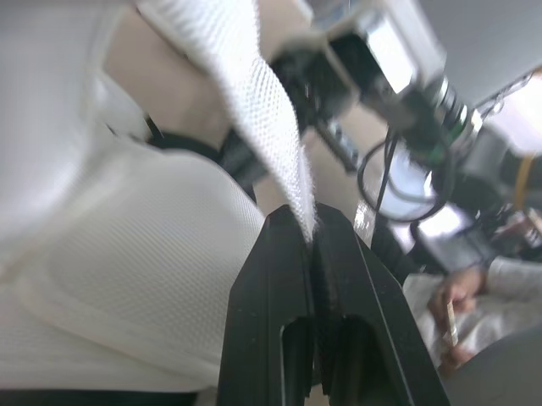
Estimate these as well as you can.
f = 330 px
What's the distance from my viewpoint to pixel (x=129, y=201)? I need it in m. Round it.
0.10 m
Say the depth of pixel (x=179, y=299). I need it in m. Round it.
0.09 m
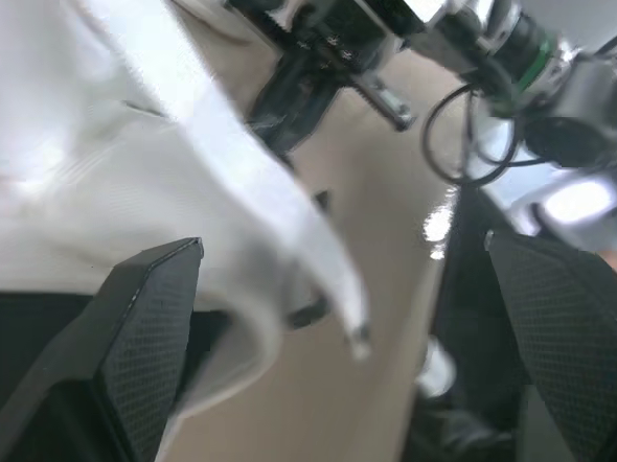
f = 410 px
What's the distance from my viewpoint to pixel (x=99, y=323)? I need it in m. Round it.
0.06 m
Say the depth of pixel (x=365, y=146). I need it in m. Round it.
0.35 m
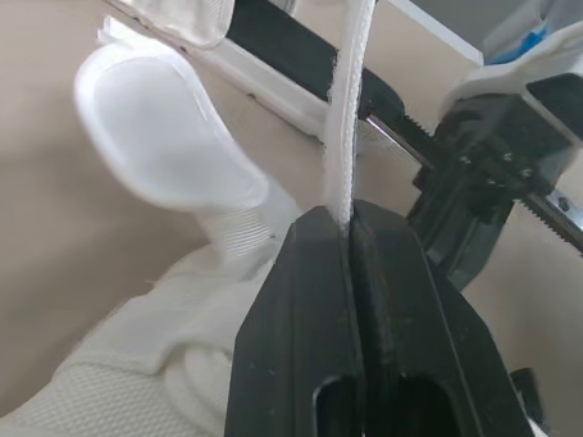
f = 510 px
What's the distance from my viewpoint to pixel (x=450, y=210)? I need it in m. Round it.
0.20 m
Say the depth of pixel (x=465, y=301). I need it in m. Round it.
0.07 m
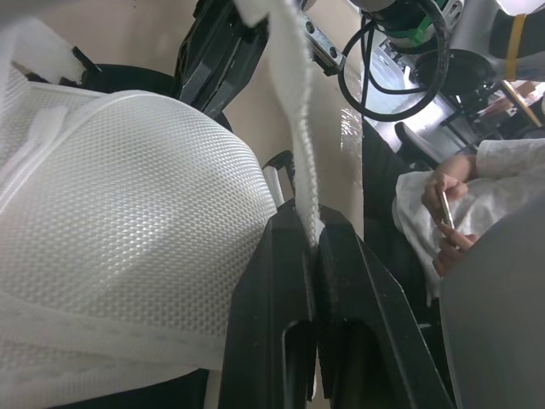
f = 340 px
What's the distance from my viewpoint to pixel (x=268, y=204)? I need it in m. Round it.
0.11 m
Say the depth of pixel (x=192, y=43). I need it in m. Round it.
0.15 m
